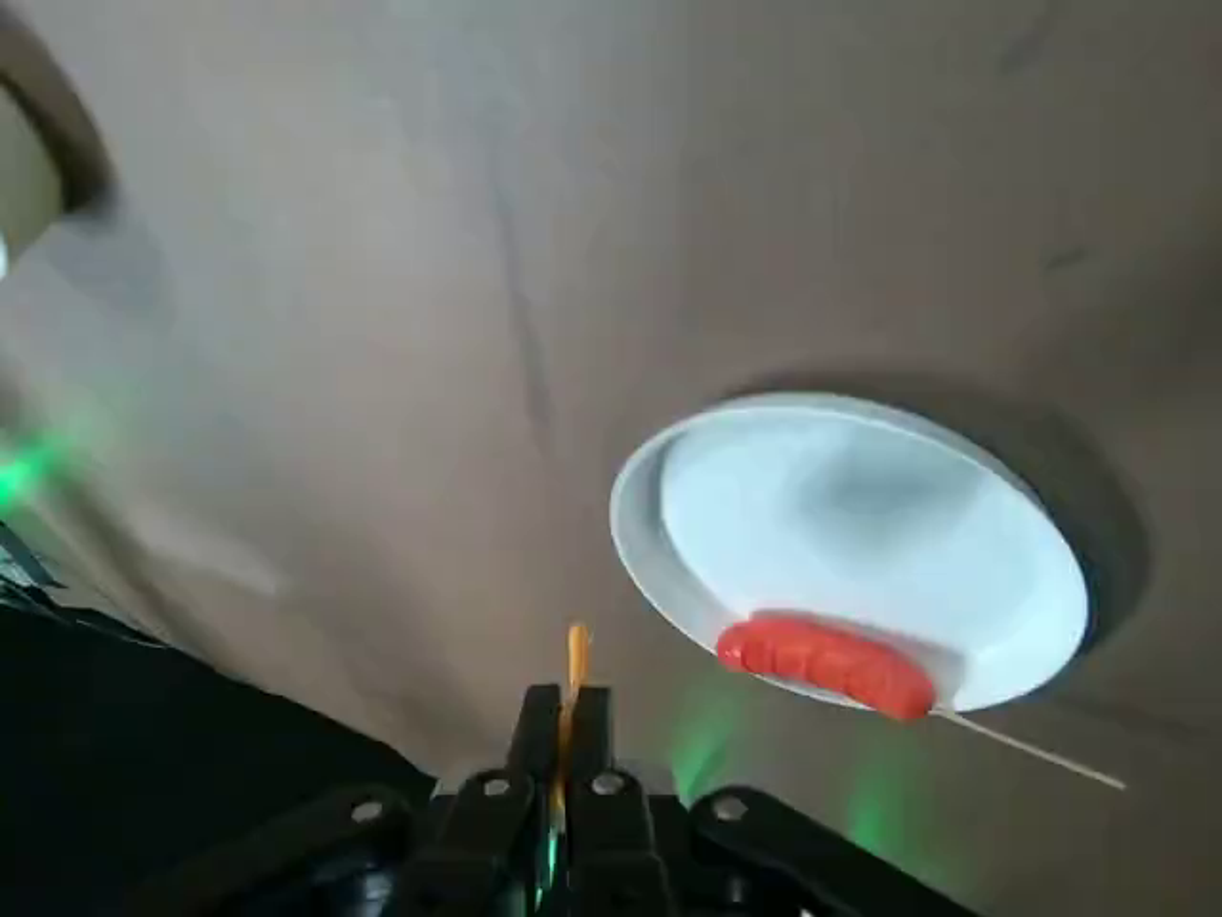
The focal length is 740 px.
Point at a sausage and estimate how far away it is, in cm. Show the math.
Position in the image: (778, 644)
Edges: (727, 630), (933, 693)
Apparent size = √((933 - 727)² + (693 - 630)²) = 215 px
Actual size ≈ 9.5 cm
Distance from the camera = focal length · actual size / apparent size = 740 · 9.5 / 215 = 32.7 cm
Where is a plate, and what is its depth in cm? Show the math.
Position in the image: (842, 511)
Edges: (616, 484), (1087, 598)
Apparent size = √((1087 - 616)² + (598 - 484)²) = 485 px
Actual size ≈ 17.9 cm
Distance from the camera = focal length · actual size / apparent size = 740 · 17.9 / 485 = 27.3 cm
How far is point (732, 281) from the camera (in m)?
0.249
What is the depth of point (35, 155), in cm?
34.7
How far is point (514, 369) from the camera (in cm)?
32.2
